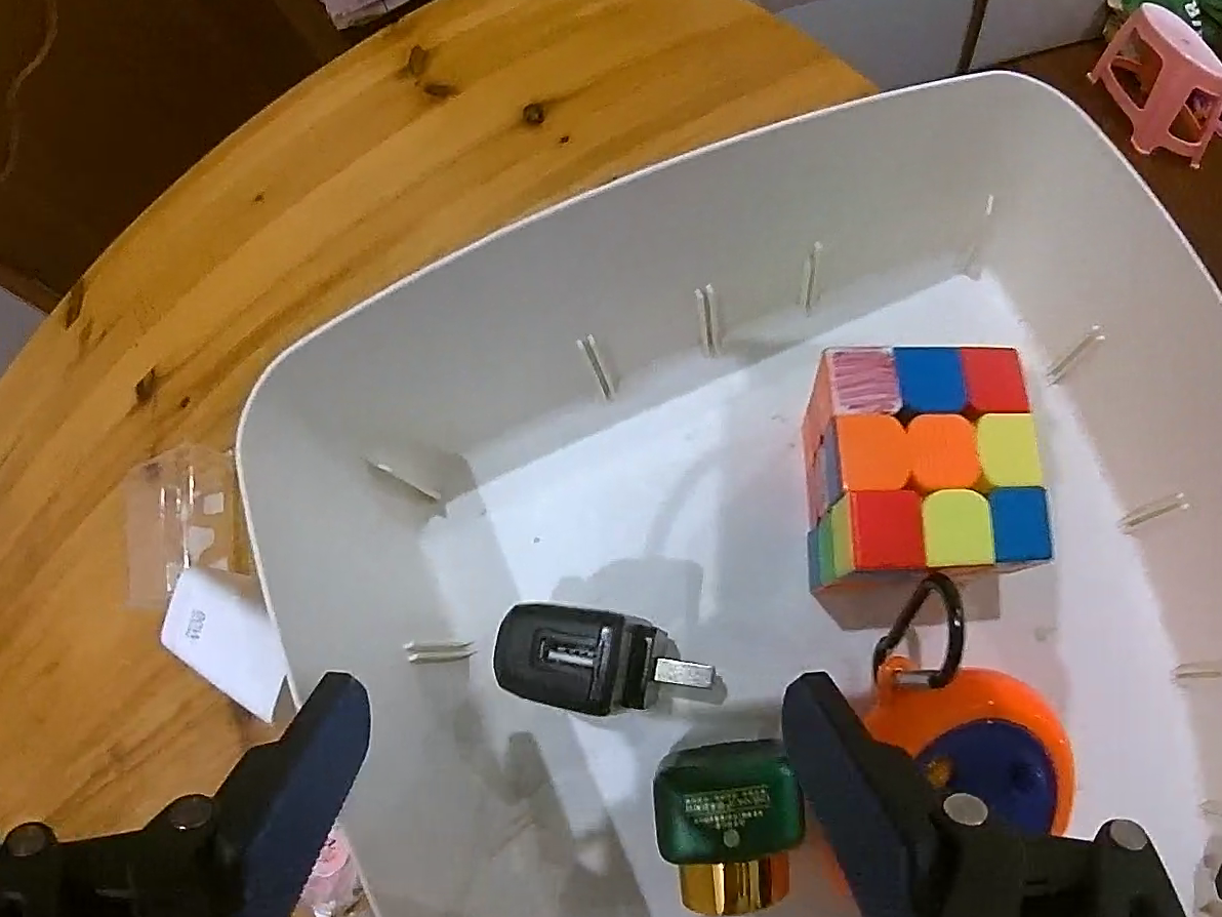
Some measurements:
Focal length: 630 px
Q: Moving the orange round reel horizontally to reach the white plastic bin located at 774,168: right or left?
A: left
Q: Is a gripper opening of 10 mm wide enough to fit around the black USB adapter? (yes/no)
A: no
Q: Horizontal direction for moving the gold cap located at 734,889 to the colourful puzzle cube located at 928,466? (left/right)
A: right
